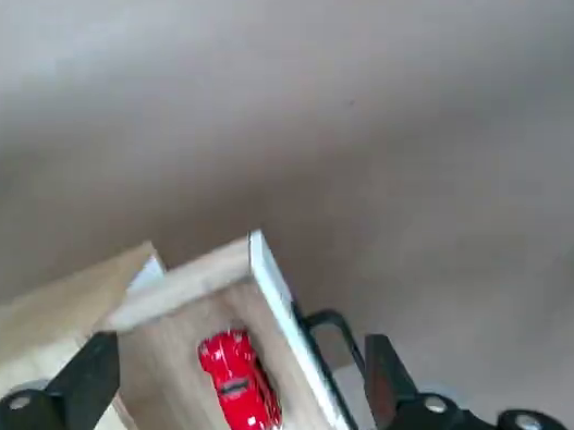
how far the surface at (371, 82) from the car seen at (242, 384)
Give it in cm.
Approximately 32.3 centimetres
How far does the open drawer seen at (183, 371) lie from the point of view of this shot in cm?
Approximately 38.3 centimetres
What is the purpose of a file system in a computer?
A file system organises how data is stored on and retrieved from a storage device.
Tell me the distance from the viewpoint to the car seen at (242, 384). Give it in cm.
Approximately 36.1 centimetres
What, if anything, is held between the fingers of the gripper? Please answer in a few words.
Nothing is gripped.
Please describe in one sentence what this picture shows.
The picture shows a red toy car inside an open wooden drawer with a dark handle, viewed from above with two dark gripper fingers at the lower edges.
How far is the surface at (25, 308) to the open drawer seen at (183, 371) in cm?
Approximately 18.7 centimetres
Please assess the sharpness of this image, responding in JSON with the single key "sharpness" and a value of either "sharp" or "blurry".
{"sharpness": "blurry"}
